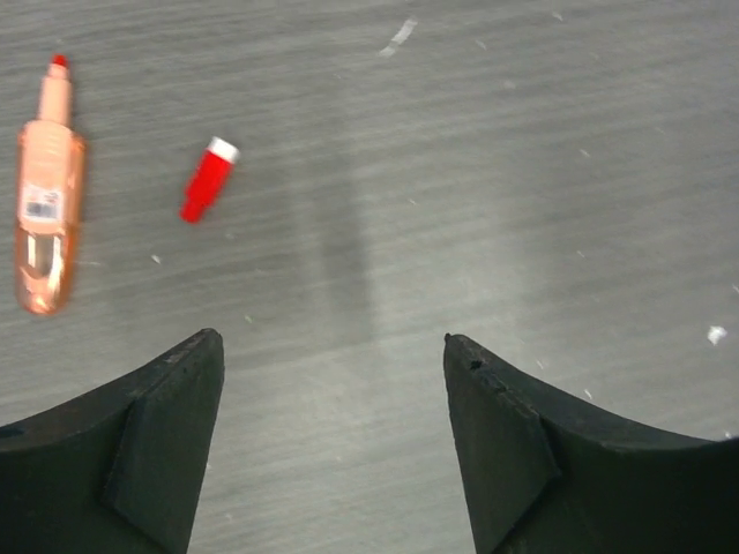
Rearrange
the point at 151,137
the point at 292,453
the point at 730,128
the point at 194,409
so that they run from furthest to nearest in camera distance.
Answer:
the point at 730,128 → the point at 292,453 → the point at 151,137 → the point at 194,409

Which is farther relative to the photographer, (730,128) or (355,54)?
(730,128)

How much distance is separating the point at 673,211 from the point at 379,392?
0.188m

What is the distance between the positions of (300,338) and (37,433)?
184mm

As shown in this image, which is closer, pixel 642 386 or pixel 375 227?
pixel 375 227

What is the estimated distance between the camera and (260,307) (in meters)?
0.246

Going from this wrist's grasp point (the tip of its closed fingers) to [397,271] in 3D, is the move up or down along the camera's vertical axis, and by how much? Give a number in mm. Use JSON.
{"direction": "up", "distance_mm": 21}

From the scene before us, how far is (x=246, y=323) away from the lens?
9.67 inches

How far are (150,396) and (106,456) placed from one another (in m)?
0.019

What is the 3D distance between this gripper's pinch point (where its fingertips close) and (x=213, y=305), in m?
0.114

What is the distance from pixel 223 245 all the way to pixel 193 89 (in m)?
0.074

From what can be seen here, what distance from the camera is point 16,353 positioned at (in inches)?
8.97

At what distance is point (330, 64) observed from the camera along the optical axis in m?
0.240

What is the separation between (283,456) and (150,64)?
0.666 feet

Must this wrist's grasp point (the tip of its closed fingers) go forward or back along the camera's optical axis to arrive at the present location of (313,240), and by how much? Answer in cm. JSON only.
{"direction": "forward", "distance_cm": 9.8}

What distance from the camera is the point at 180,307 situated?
239mm

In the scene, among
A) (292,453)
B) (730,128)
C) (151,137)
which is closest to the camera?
(151,137)

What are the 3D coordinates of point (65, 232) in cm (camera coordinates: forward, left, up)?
(21.7, 13.7, 2.0)

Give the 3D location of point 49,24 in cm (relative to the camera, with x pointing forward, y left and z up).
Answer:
(21.6, 14.5, 11.4)

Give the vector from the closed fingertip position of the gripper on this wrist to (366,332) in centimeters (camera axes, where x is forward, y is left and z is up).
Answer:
(10.8, -0.9, -1.0)

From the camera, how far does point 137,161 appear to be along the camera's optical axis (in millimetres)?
229

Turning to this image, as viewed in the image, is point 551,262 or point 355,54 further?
point 551,262

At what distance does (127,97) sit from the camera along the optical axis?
22.5 cm

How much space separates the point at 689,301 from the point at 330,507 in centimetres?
22.9

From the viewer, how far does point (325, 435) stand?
0.259 metres

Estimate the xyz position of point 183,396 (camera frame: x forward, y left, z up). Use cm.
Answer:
(10.6, 4.1, -2.6)

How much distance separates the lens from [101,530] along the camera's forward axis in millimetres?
70
